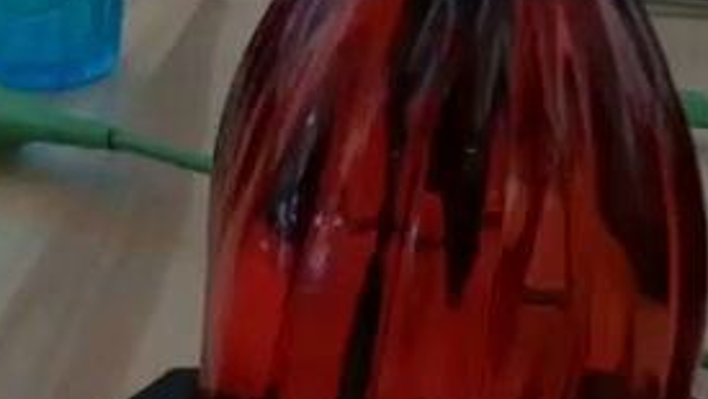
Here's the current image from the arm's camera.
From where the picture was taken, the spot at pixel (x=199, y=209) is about 20.7 cm away.
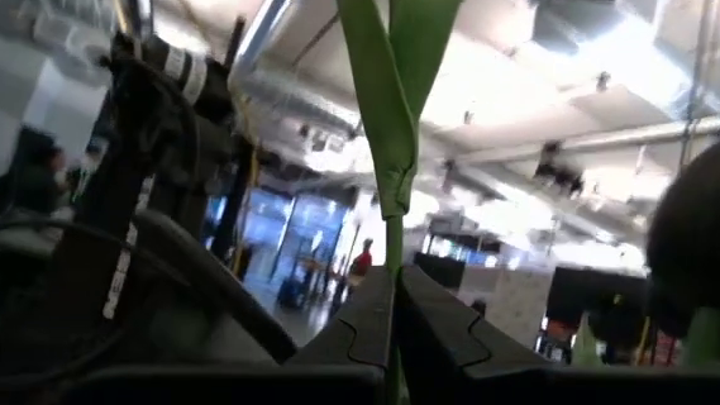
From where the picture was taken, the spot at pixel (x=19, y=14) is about 410.2 cm away.
